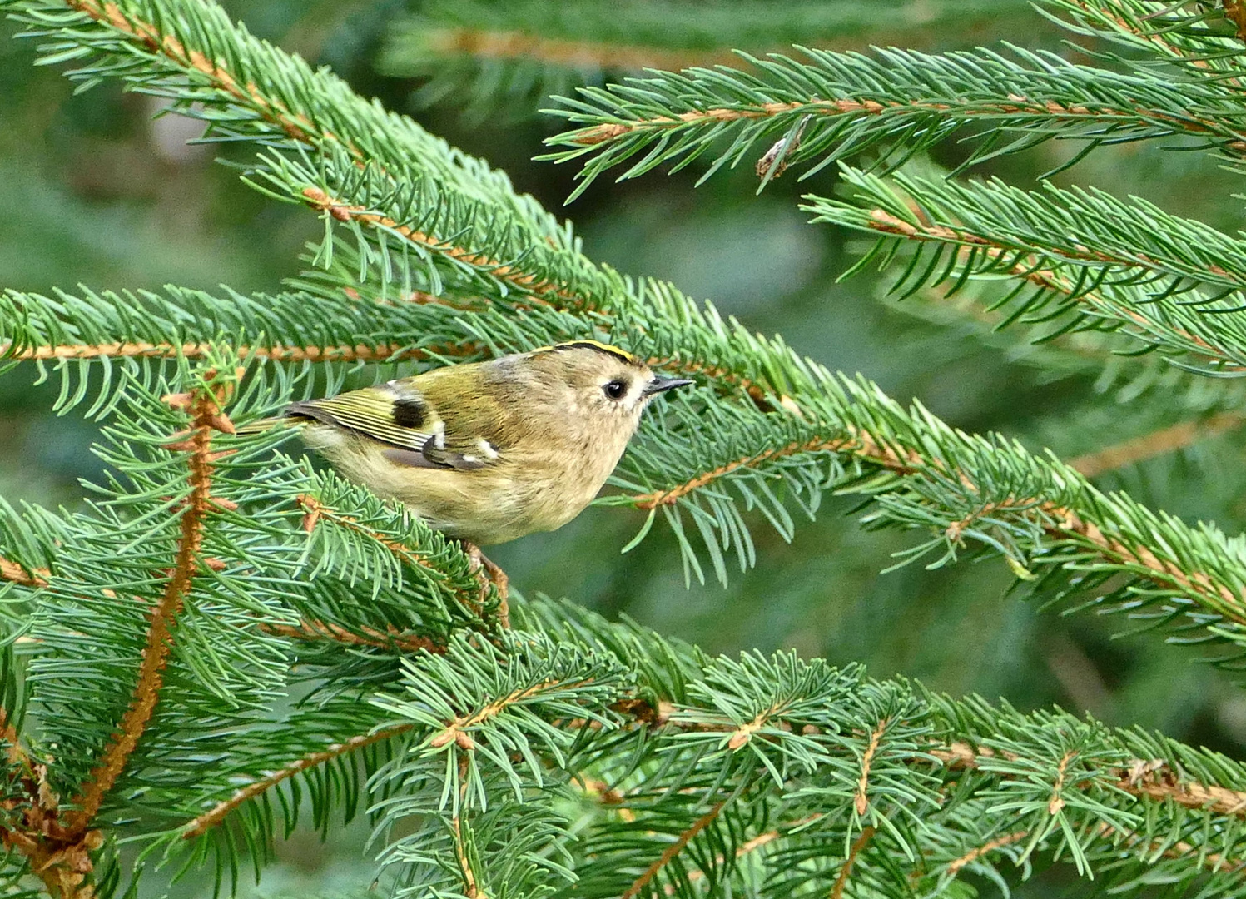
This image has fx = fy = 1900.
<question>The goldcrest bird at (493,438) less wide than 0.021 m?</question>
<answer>no</answer>
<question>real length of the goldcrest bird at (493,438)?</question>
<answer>0.084 m</answer>
